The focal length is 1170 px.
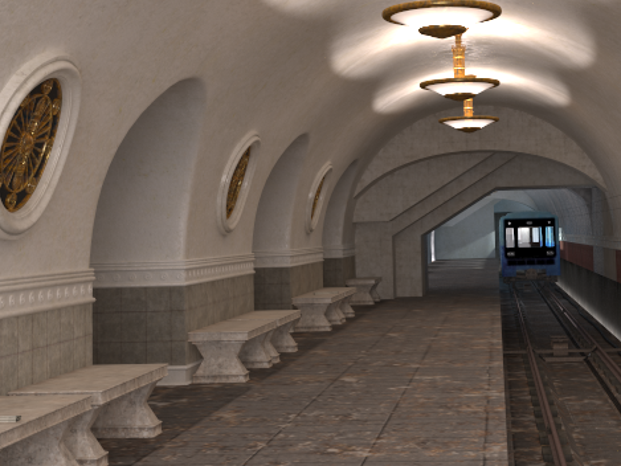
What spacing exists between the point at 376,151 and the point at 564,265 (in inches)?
900

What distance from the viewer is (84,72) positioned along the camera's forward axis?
8.06 metres

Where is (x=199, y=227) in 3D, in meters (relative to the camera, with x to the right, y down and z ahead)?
(-1.15, -0.07, 12.43)

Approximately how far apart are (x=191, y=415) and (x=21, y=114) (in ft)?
11.3

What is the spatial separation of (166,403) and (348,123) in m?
8.86

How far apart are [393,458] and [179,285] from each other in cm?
474

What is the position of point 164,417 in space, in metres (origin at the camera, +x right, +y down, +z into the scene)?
(-1.16, 1.48, 9.81)

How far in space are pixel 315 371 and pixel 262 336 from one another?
846 mm

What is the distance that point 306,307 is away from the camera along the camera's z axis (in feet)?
58.7

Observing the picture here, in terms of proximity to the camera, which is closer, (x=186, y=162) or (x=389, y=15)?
(x=389, y=15)

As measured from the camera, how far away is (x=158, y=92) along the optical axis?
9689 millimetres

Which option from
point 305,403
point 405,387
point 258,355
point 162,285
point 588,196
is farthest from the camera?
point 588,196

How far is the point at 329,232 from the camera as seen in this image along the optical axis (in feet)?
78.1

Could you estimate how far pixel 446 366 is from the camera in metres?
12.7

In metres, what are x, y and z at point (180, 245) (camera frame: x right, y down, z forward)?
(-1.28, 0.12, 11.93)

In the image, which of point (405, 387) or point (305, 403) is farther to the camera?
point (405, 387)

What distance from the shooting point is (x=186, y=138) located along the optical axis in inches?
455

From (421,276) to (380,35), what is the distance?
13.1 metres

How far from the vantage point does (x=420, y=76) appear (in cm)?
1832

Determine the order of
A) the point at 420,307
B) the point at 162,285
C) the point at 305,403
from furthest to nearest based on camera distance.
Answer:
the point at 420,307, the point at 162,285, the point at 305,403

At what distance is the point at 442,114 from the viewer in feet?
78.7

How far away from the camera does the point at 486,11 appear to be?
9461mm

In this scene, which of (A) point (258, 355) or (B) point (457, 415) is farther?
(A) point (258, 355)
